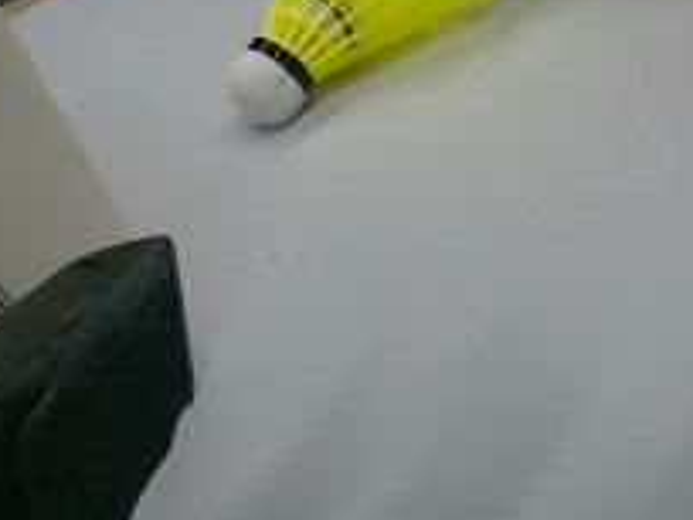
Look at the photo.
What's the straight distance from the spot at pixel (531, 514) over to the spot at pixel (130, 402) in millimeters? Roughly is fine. 88 millimeters.
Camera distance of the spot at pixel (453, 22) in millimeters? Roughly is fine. 307 millimeters.
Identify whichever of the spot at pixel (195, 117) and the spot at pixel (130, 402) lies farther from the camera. The spot at pixel (195, 117).
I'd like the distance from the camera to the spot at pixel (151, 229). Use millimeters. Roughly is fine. 254 millimeters.
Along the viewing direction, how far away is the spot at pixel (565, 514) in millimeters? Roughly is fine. 139 millimeters.
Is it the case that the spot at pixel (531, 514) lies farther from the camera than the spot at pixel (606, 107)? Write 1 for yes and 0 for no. 0
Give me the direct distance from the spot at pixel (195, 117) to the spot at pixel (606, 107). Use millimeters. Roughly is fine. 158 millimeters.
